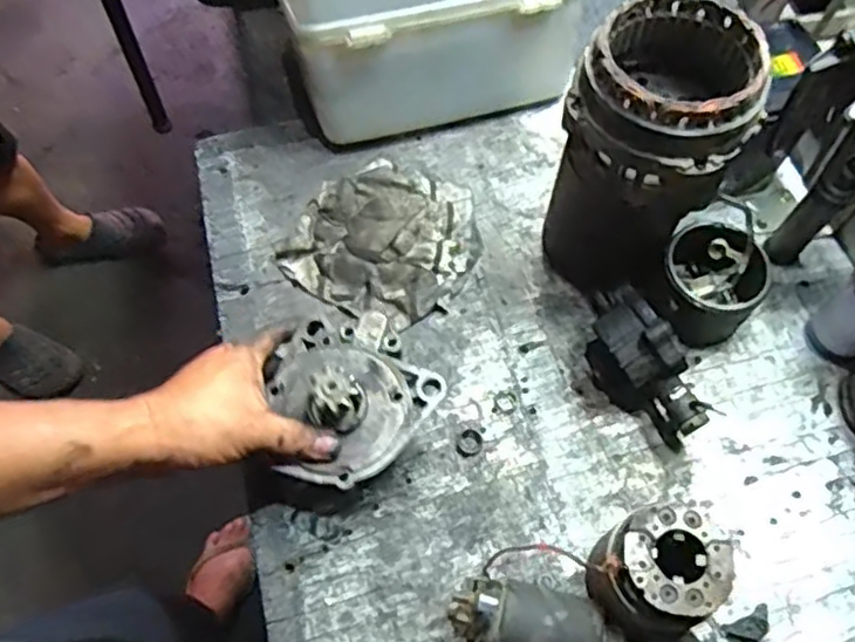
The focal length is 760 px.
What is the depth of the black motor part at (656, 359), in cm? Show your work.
Edges: (590, 297), (705, 424)
Real size ≈ 14.0 cm
Size in pixels = √((705 - 590)² + (424 - 297)²) = 171 px
Depth = focal length × real size / size in pixels = 760 × 14.0 / 171 = 62.2 cm
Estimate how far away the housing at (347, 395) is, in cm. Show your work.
Edges: (268, 395), (446, 395)
Real size ≈ 13.3 cm
Size in pixels = 446 - 268 = 178 px
Depth = focal length × real size / size in pixels = 760 × 13.3 / 178 = 56.8 cm
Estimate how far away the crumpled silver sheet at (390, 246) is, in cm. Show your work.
Edges: (310, 201), (465, 283)
Real size ≈ 16.3 cm
Size in pixels = √((465 - 310)² + (283 - 201)²) = 175 px
Depth = focal length × real size / size in pixels = 760 × 16.3 / 175 = 70.8 cm
